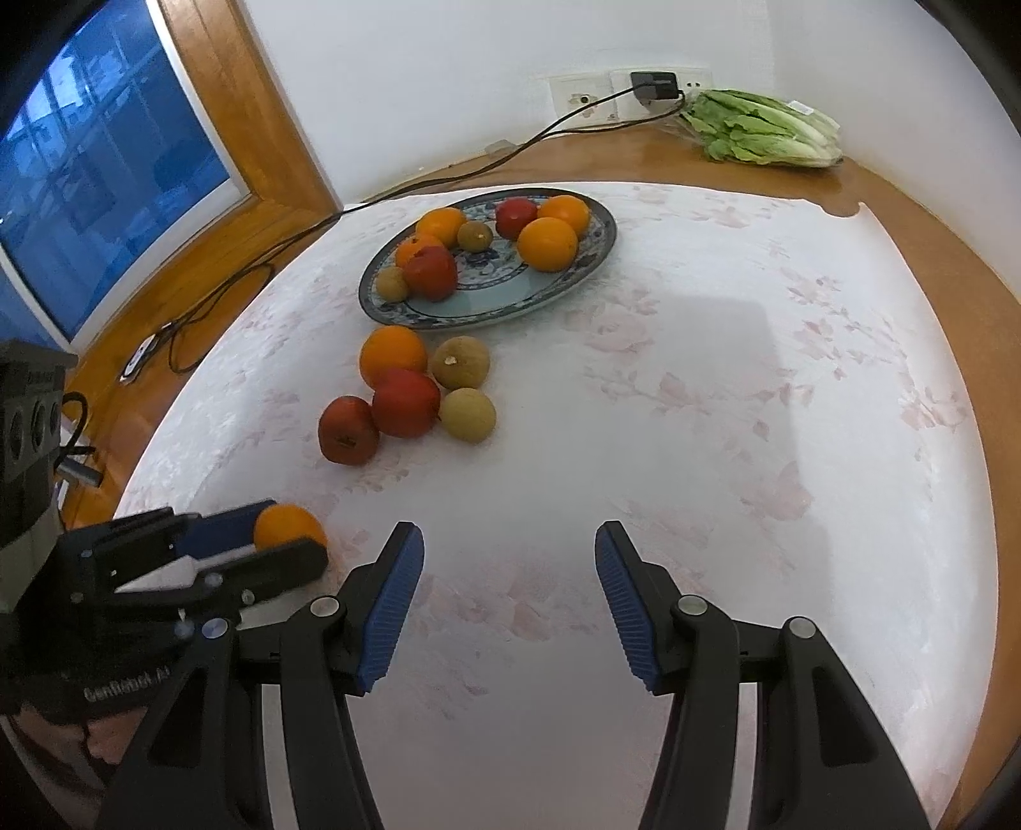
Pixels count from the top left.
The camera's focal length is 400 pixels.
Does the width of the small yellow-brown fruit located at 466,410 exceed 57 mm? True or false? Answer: False
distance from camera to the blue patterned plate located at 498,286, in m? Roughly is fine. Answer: Around 0.23 m
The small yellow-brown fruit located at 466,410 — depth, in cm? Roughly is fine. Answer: Around 16 cm
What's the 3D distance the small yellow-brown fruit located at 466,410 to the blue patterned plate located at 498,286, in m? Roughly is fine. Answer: Around 0.10 m
